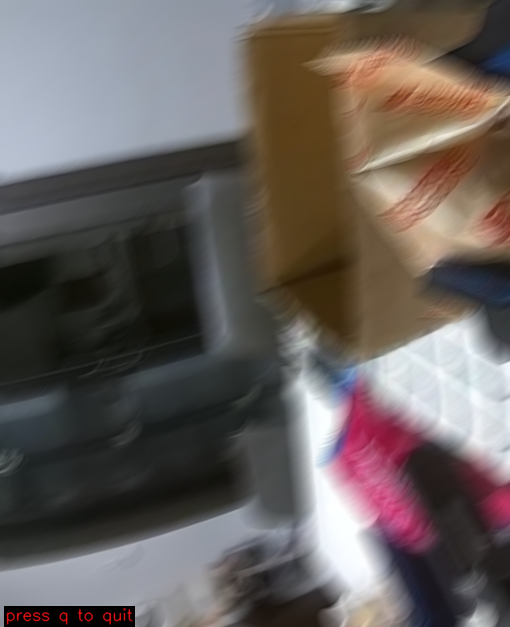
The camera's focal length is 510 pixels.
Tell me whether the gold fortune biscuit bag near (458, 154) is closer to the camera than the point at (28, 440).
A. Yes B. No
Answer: A
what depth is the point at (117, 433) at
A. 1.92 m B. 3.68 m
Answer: A
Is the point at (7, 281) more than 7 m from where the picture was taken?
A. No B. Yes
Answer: A
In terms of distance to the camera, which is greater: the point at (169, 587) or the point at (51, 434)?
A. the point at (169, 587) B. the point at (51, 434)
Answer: A
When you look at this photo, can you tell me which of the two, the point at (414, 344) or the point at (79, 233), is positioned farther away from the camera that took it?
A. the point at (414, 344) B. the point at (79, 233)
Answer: B
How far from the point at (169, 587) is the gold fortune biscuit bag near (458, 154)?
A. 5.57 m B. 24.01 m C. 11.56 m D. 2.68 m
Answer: D
